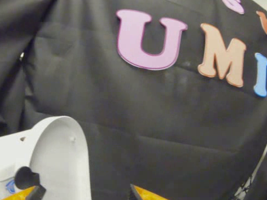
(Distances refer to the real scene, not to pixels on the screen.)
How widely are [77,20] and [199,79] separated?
0.635 metres

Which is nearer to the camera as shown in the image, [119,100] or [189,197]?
[119,100]

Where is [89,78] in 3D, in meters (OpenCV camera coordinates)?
(-0.182, -0.106, 0.743)

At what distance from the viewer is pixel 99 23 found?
0.738 metres

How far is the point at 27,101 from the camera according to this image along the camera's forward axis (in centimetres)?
67.0

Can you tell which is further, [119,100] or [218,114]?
[218,114]

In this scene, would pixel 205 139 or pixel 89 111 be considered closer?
pixel 89 111

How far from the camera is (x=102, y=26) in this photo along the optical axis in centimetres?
74.1

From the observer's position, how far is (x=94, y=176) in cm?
77.0

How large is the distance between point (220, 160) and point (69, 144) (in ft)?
2.707

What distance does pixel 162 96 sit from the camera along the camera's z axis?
2.594ft

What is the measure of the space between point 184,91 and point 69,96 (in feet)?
1.669

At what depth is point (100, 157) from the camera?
0.768 m

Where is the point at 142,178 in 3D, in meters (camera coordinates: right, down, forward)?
(0.063, 0.438, 0.807)

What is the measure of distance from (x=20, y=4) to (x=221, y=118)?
1.059m

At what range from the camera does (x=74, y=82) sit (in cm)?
73.0

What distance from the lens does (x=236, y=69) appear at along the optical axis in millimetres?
844
